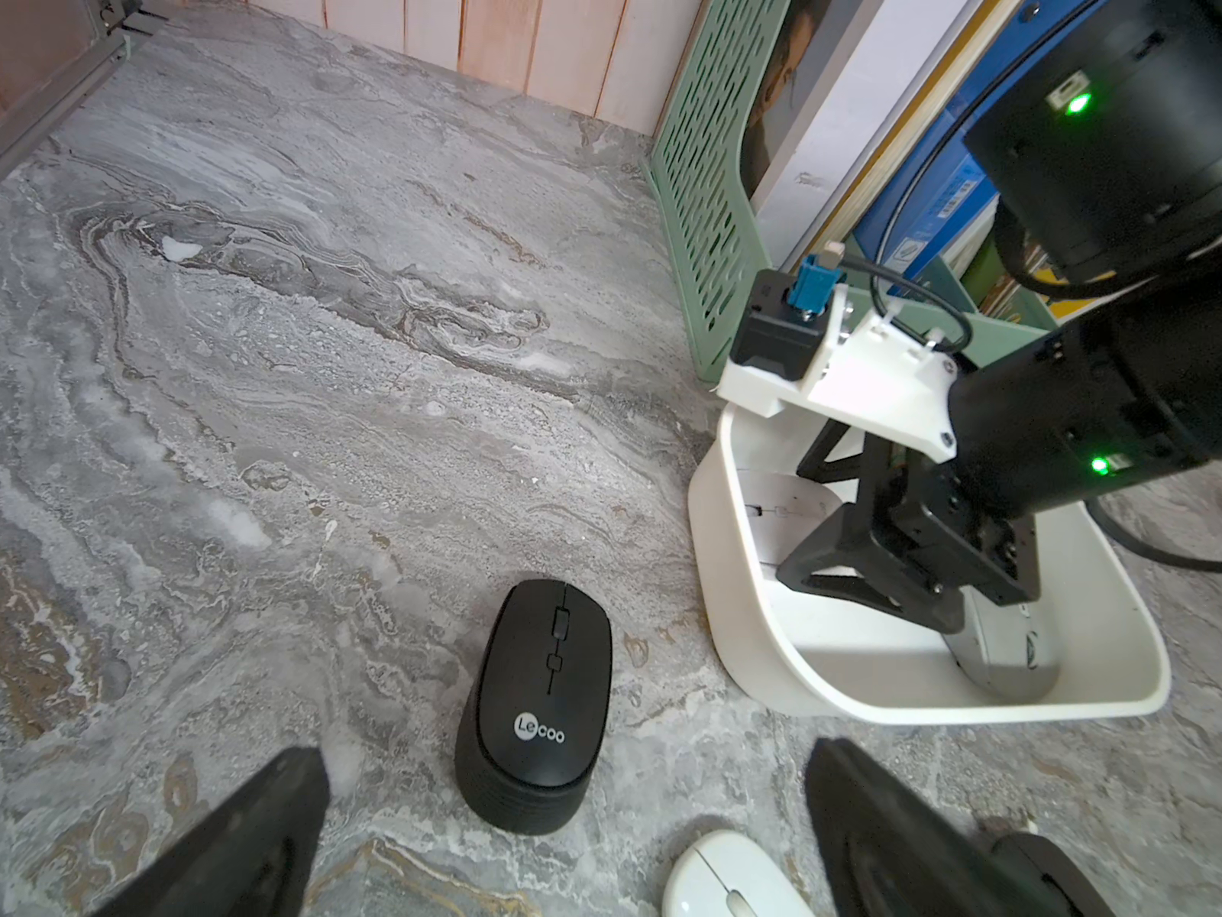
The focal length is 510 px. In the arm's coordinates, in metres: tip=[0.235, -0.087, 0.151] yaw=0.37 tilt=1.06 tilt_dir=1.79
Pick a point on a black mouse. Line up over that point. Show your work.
Black mouse: pixel (530, 733)
Going straight down, the gripper lands at: (484, 792)
Error right in the picture ≈ 0.015 m
Error up in the picture ≈ 0.018 m
Picture right, in the arm's axes = (cos(yaw), sin(yaw)) = (cos(0.37), sin(0.37)) = (0.932, 0.362)
Picture up, in the arm's axes = (-sin(yaw), cos(yaw)) = (-0.362, 0.932)
Move = error right * picture right + error up * picture up = 0.015 * (0.932, 0.362) + 0.018 * (-0.362, 0.932) = (0.007, 0.022) m
Goal = tip + move = (0.235, -0.087) + (0.007, 0.022) = (0.242, -0.065) m
Distance to move = sqrt(0.007^2 + 0.022^2) = 0.023 m
Lined up before the move (within 0.02 m)? 0.023 >= 0.02, so no
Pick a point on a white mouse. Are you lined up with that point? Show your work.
White mouse: pixel (728, 880)
Going straight down, the gripper lands at: (484, 792)
Error right in the picture ≈ 0.101 m
Error up in the picture ≈ -0.028 m
Picture right, in the arm's axes = (cos(yaw), sin(yaw)) = (cos(0.37), sin(0.37)) = (0.932, 0.362)
Picture up, in the arm's axes = (-sin(yaw), cos(yaw)) = (-0.362, 0.932)
Move = error right * picture right + error up * picture up = 0.101 * (0.932, 0.362) + (-0.028) * (-0.362, 0.932) = (0.104, 0.010) m
Goal = tip + move = (0.235, -0.087) + (0.104, 0.010) = (0.339, -0.077) m
Distance to move = sqrt(0.104^2 + 0.010^2) = 0.104 m
Lined up (within 0.02 m)? 0.104 >= 0.02, so no
